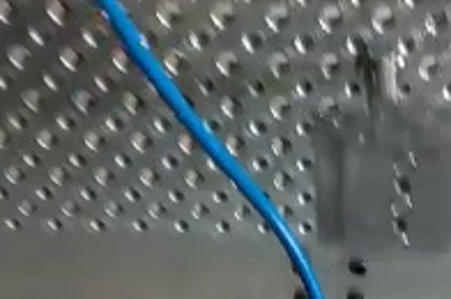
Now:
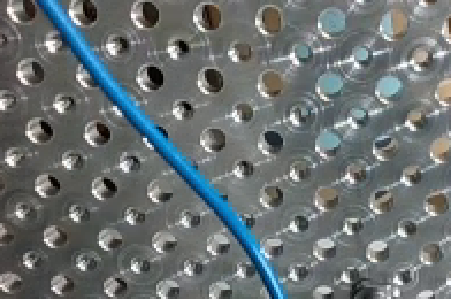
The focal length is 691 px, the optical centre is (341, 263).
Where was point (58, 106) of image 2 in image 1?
out of view
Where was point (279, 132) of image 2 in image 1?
out of view
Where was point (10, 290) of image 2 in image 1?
[20, 65]
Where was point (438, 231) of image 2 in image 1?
out of view
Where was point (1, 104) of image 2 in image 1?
out of view
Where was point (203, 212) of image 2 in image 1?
out of view
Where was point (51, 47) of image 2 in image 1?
out of view
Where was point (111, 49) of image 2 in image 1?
out of view
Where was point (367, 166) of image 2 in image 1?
out of view
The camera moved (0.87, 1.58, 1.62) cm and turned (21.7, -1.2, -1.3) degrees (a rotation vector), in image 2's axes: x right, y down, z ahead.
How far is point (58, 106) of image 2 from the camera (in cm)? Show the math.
Match in image 1: out of view, so can't triangulate
Depth by eye ≈ 24.1 cm
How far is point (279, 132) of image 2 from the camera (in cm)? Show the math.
Match in image 1: out of view, so can't triangulate
Depth by eye ≈ 24.2 cm
